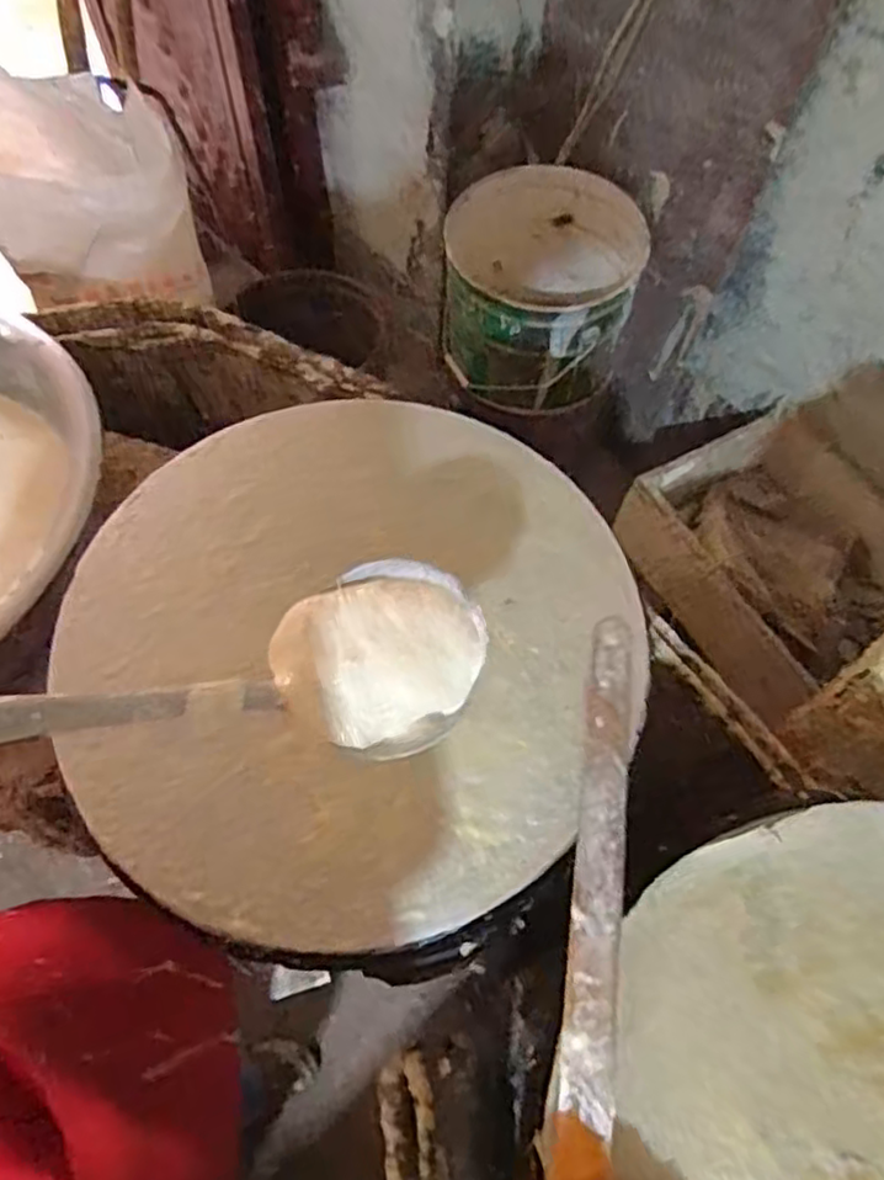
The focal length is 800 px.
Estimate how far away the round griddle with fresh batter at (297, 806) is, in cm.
52.9
